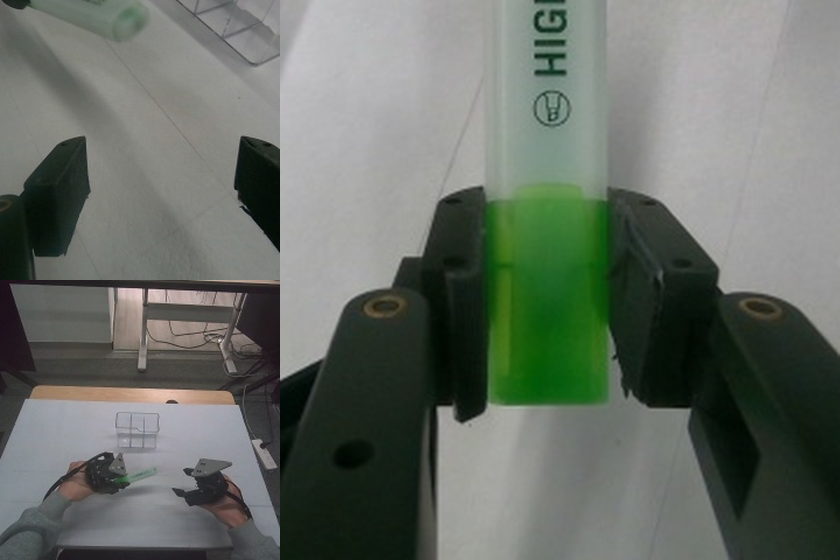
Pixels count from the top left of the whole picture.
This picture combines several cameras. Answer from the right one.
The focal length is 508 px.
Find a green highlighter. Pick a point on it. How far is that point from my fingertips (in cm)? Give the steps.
Where the fingertips would meet: pixel (533, 258), depth ~ 10.8 cm
Green highlighter: pixel (547, 176), depth ~ 9.0 cm
Ahead = object depth - fingertip depth = 9.0 - 10.8 = -1.8 cm
Right of the fingertips ~ 0.2 cm
Down from the fingertips ~ -1.4 cm
Straight-line distance = sqrt(ahead**2 + right**2 + down**2) = sqrt((-1.8)**2 + 0.2**2 + (-1.4)**2) = 2.3 cm
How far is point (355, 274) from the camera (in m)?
0.167
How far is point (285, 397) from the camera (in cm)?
7.2
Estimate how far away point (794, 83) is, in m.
0.162
